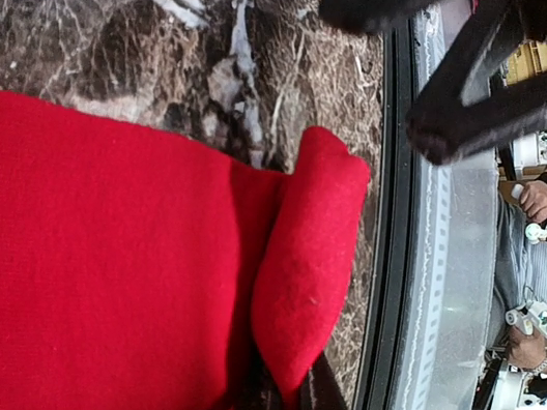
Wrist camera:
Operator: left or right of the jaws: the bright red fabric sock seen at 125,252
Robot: Left.
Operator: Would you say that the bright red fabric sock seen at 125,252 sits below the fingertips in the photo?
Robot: No.
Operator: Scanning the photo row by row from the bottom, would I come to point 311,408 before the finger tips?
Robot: Yes.
